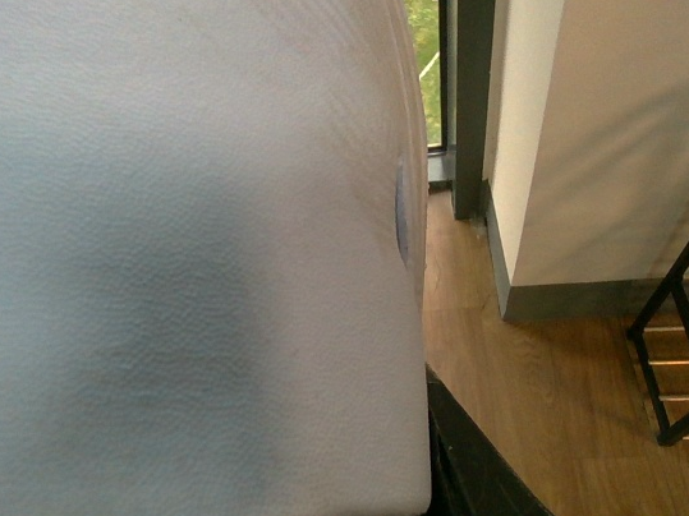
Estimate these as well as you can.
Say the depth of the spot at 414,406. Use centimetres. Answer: Roughly 7.0 centimetres.
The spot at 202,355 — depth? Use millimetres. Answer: Close to 58 millimetres.
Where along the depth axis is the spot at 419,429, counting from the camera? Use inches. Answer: I'd say 2.7 inches.
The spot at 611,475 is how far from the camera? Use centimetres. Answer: The spot at 611,475 sits about 64.5 centimetres away.
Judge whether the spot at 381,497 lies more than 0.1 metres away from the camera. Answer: nope
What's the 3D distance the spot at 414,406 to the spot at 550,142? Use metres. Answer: Roughly 0.544 metres in a straight line.
